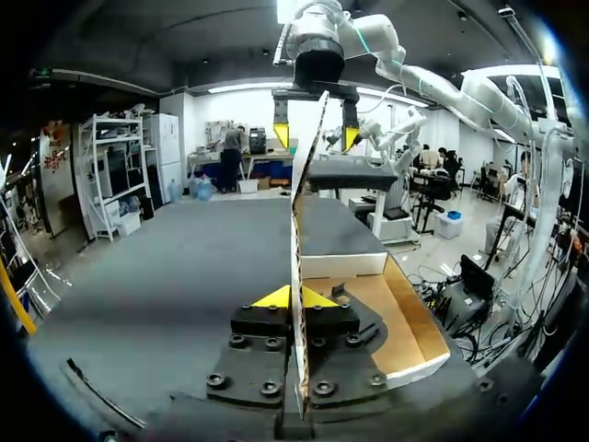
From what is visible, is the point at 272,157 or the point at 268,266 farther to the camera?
the point at 272,157

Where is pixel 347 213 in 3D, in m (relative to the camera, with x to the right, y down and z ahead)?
(0.151, -0.009, 0.560)

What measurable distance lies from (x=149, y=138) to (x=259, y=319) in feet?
14.293

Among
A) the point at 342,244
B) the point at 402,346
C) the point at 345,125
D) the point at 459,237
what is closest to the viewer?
the point at 402,346

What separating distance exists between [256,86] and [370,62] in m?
2.932

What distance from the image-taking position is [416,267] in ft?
4.811

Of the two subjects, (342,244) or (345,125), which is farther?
(342,244)

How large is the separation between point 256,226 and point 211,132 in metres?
4.984

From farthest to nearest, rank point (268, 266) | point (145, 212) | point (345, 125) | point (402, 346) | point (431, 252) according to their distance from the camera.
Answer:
point (145, 212) > point (431, 252) > point (268, 266) > point (345, 125) > point (402, 346)

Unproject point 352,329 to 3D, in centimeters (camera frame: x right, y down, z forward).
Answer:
(2.4, 4.8, 7.0)

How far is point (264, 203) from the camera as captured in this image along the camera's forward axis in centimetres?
65.4

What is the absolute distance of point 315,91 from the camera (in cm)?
24.9

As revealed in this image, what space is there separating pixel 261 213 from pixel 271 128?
4.484 m

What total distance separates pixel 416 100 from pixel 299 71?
592.3 cm

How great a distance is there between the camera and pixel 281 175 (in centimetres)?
444.0

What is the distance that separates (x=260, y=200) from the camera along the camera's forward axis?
27.64 inches

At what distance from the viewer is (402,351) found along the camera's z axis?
0.148m

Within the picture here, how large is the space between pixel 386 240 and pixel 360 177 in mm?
770

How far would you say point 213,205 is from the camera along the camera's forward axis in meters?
0.657

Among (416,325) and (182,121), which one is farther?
(182,121)

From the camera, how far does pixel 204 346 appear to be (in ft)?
0.539

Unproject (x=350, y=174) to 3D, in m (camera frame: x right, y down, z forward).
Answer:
(0.388, -0.300, 1.338)

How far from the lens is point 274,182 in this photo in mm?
4354
